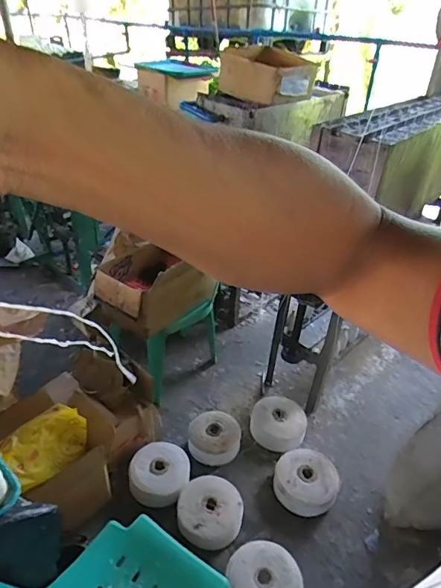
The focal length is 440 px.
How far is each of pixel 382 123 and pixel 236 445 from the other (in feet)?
3.864

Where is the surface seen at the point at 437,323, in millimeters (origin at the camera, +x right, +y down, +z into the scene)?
(127, 17, 254)

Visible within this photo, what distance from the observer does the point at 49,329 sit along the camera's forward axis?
1957mm

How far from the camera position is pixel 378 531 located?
1374 millimetres

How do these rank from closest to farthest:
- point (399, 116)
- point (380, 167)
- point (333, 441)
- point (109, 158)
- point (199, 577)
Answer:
point (109, 158), point (199, 577), point (380, 167), point (399, 116), point (333, 441)

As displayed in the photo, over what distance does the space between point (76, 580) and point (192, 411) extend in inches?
32.99

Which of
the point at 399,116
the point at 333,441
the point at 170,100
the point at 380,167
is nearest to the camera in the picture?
the point at 380,167

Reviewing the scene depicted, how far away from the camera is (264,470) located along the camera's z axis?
60.72 inches

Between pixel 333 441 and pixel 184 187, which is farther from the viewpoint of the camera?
pixel 333 441

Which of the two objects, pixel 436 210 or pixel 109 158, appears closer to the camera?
pixel 109 158

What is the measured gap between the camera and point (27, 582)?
81.8 centimetres

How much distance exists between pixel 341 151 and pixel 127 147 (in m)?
1.211

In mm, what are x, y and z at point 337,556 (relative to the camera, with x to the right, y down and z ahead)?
(353, 791, 1312)

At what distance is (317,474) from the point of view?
1438 millimetres

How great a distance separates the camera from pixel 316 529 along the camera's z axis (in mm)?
1381

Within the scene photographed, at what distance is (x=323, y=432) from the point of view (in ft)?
5.517

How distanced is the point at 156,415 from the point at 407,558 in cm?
93.0

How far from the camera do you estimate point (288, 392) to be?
5.973ft

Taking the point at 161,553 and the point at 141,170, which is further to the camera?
the point at 161,553

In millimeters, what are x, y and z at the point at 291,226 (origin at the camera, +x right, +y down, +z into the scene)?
(42, -40, 259)

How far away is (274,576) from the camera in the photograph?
3.906 feet

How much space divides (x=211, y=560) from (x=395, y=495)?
0.608 meters

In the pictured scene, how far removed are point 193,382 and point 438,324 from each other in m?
1.634
